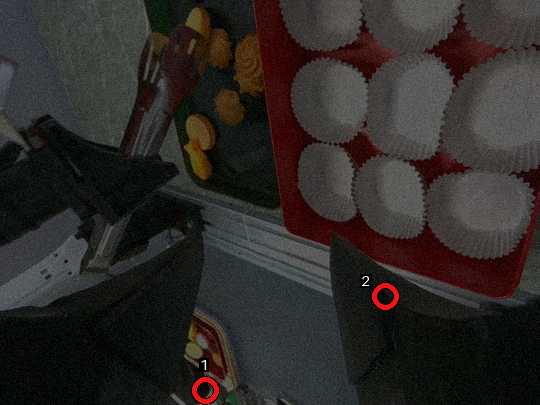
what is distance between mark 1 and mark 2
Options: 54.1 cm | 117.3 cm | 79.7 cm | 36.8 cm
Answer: 117.3 cm
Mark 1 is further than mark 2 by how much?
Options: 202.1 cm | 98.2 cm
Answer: 98.2 cm
